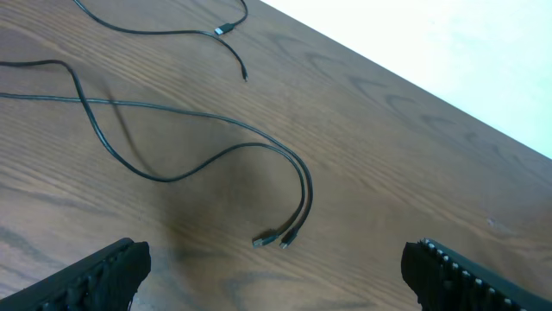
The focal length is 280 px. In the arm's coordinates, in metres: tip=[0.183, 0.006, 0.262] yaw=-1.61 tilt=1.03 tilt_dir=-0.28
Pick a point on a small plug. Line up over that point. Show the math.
Small plug: pixel (269, 236)
Where the gripper would land: (185, 297)
Error right in the image: about 0.098 m
Error up in the image: about 0.078 m
Image right, in the arm's axes = (cos(yaw), sin(yaw)) = (cos(-1.61), sin(-1.61)) = (-0.039, -0.999)
Image up, in the arm's axes = (-sin(yaw), cos(yaw)) = (0.999, -0.039)
Move = error right * image right + error up * image up = 0.098 * (-0.039, -0.999) + 0.078 * (0.999, -0.039) = (0.074, -0.101) m
Goal = tip + move = (0.183, 0.006) + (0.074, -0.101) = (0.257, -0.095) m
Length of the move = sqrt(0.074^2 + (-0.101)^2) = 0.125 m
Lined up before moving (within 0.02 m)? 0.125 >= 0.02, so no
